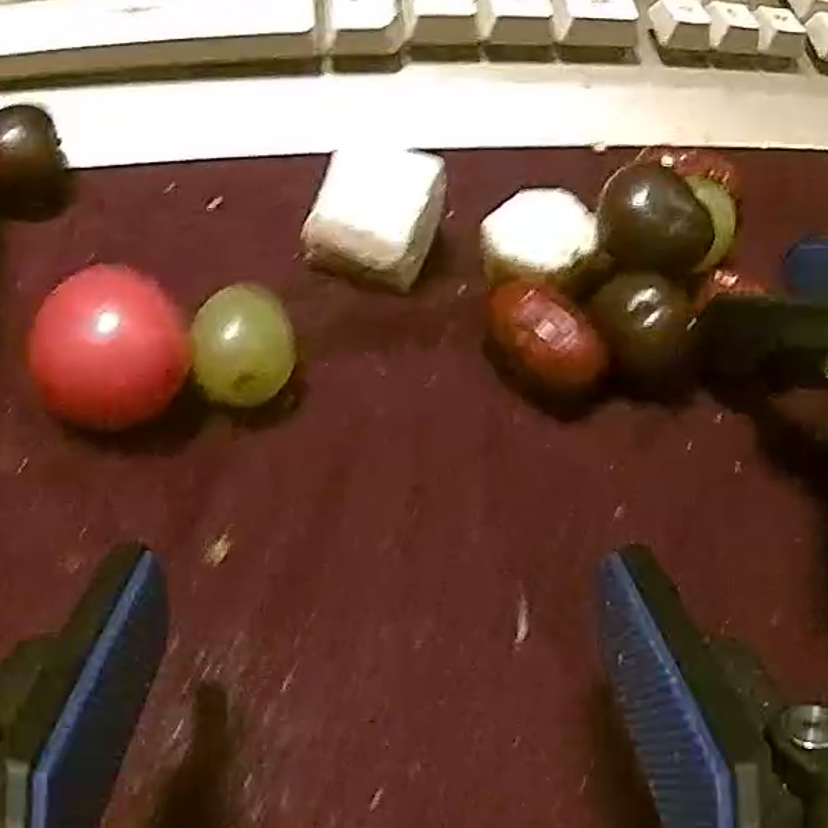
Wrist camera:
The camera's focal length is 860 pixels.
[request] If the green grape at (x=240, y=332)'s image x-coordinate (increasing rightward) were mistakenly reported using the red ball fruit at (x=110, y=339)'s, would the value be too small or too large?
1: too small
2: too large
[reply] 1
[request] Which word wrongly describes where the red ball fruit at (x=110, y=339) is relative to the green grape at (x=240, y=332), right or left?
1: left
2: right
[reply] 2
